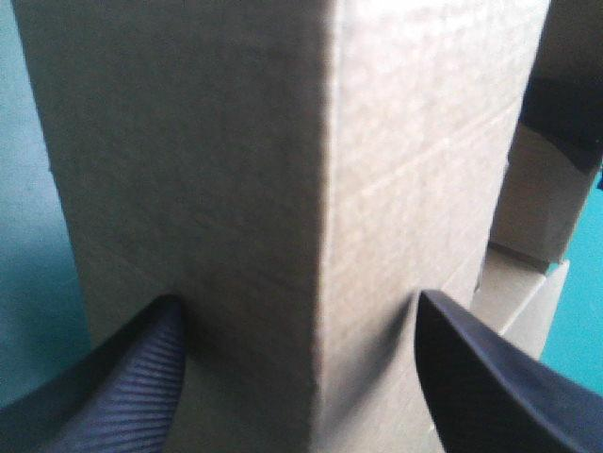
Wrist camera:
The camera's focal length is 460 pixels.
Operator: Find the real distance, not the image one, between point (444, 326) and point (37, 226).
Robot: 28 centimetres
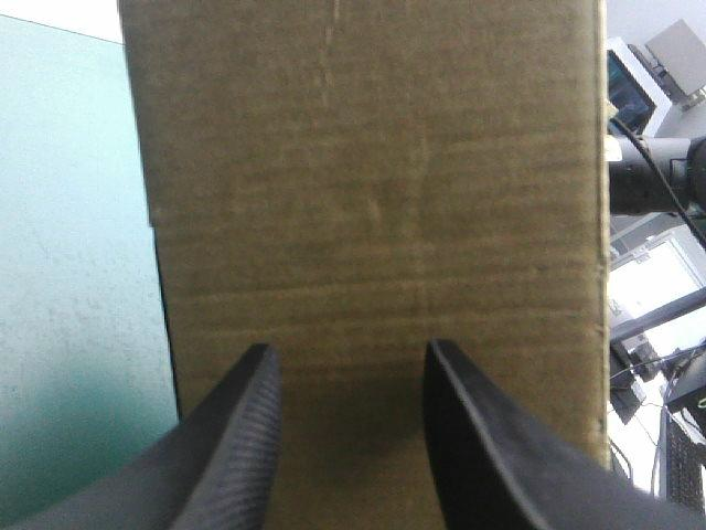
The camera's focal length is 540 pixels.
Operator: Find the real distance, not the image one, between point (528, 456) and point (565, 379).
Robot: 6 centimetres
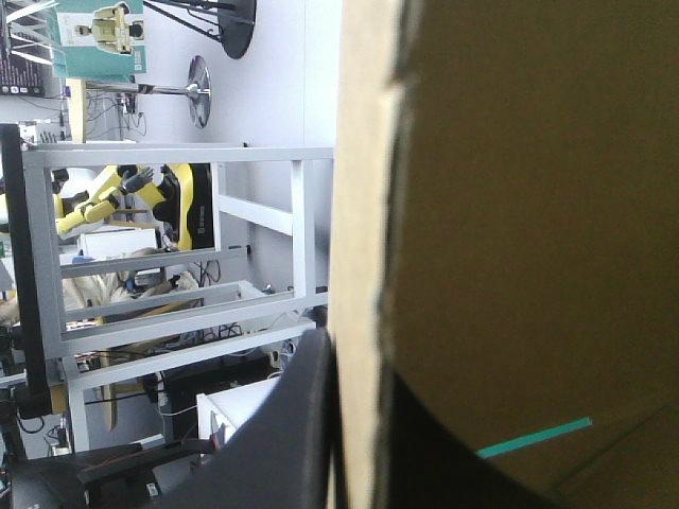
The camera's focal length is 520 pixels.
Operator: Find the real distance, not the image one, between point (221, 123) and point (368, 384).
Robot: 300 centimetres
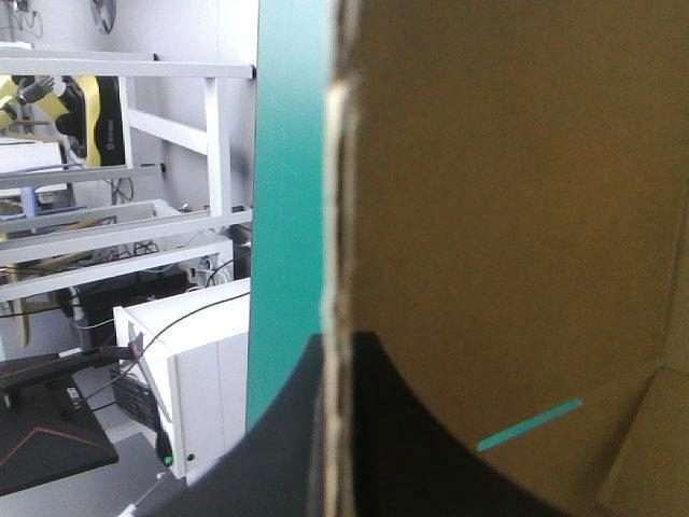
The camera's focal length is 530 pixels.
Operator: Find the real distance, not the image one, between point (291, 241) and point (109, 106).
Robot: 283 centimetres
